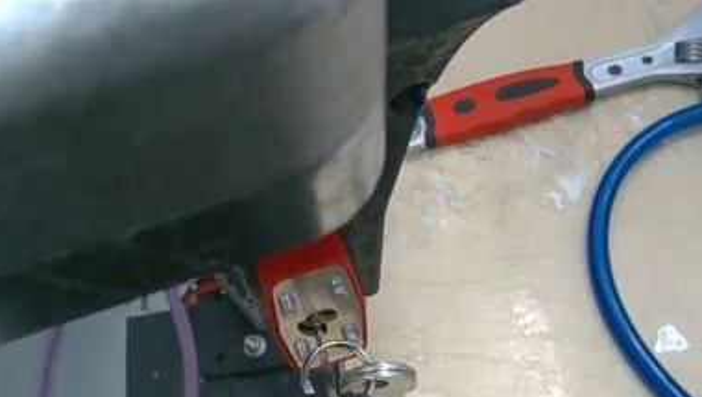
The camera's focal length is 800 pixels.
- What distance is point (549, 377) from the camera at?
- Looks like 16.9 inches.
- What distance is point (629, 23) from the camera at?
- Looks like 21.2 inches.
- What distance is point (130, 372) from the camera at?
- Looks like 18.5 inches.
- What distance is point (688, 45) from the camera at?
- Looks like 19.9 inches.
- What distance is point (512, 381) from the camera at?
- Looks like 17.0 inches.
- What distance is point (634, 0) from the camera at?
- Looks like 21.5 inches.
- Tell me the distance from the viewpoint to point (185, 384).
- Looks like 18.1 inches.
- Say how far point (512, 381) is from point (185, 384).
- approx 7.4 inches
